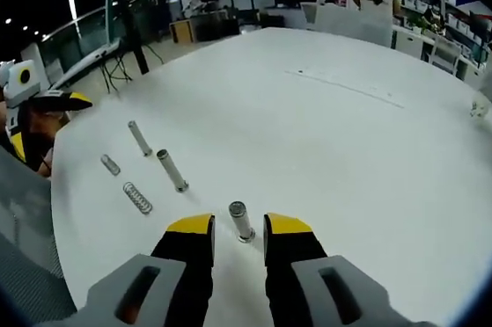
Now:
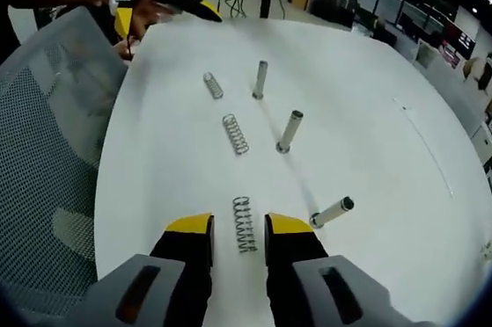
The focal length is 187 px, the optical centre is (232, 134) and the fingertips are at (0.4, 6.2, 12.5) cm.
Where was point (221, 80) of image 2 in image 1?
[114, 156]
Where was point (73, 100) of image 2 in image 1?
[32, 230]
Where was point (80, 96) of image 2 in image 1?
[35, 224]
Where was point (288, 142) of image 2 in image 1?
[181, 180]
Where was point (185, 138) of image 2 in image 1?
[105, 221]
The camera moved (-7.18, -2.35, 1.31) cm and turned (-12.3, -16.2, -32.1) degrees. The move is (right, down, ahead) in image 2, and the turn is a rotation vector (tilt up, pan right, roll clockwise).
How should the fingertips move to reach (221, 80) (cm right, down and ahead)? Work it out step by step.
Same point in image 1: (114, 156)
Lens distortion: too large to triangulate
Estimated depth ~ 29.2 cm
Right of the camera ~ -1.9 cm
Down from the camera ~ -8.6 cm
From the fingertips = (right, down, depth) - fingertips = (-1.9, -8.6, 29.2) - (0.4, 6.2, 12.5) = (-2.3, -14.8, 16.7) cm
If I closed now, would that point be between the fingertips? no
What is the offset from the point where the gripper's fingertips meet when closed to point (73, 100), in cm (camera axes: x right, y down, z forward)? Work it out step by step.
Same point in image 1: (32, 230)
Lens distortion: too large to triangulate
Estimated depth ~ 19.0 cm
Right of the camera ~ -22.6 cm
Down from the camera ~ -4.7 cm
From the fingertips = (right, down, depth) - fingertips = (-22.6, -4.7, 19.0) - (0.4, 6.2, 12.5) = (-23.0, -10.9, 6.5) cm
If I closed now, would that point be between the fingertips? no
